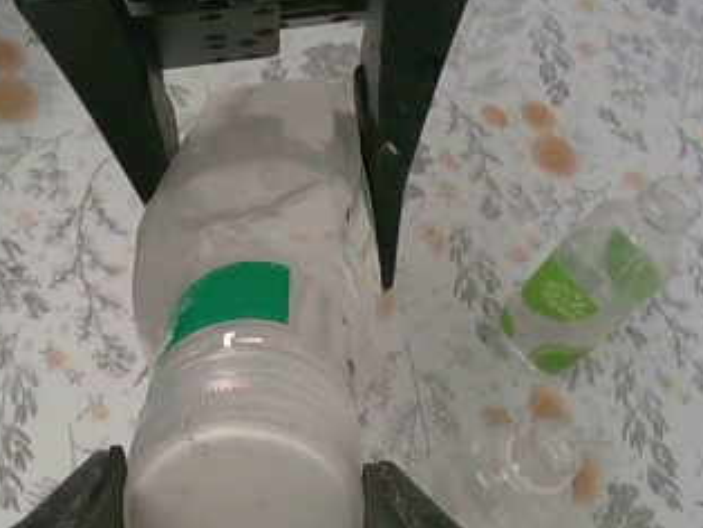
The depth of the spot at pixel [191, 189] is 8.7in.
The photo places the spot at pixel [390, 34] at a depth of 9.0in.
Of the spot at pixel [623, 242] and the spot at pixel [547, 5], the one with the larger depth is the spot at pixel [547, 5].
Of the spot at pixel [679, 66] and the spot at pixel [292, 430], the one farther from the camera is the spot at pixel [679, 66].
